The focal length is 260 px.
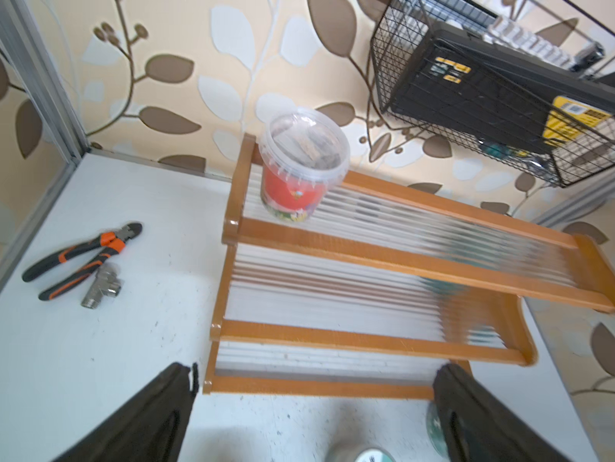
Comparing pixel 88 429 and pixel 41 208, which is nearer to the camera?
pixel 88 429

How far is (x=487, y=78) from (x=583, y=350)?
779mm

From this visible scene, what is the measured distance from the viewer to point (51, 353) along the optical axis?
0.36 metres

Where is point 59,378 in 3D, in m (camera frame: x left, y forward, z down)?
(0.326, 0.351, 0.182)

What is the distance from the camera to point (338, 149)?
20.0 centimetres

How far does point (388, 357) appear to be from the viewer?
50.0 centimetres

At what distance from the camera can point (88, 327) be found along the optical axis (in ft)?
1.27

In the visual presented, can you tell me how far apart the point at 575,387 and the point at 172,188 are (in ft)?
3.54

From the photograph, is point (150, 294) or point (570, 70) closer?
point (570, 70)

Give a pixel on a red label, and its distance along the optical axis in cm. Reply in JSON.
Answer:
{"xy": [290, 190], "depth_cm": 19.3}

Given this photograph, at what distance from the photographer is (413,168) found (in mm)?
605

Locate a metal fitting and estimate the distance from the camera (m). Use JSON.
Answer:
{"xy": [103, 285], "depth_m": 0.402}

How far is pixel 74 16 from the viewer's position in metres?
0.38

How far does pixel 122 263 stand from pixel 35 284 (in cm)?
10.7

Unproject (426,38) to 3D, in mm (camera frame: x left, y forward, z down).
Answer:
(-114, 243, -173)

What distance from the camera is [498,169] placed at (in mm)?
610

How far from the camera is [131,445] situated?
7.0 centimetres

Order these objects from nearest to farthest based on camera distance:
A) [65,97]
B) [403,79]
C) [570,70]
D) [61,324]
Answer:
1. [403,79]
2. [570,70]
3. [61,324]
4. [65,97]

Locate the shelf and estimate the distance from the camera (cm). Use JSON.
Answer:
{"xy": [405, 255], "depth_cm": 25.0}

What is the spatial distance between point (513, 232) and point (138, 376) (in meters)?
0.55
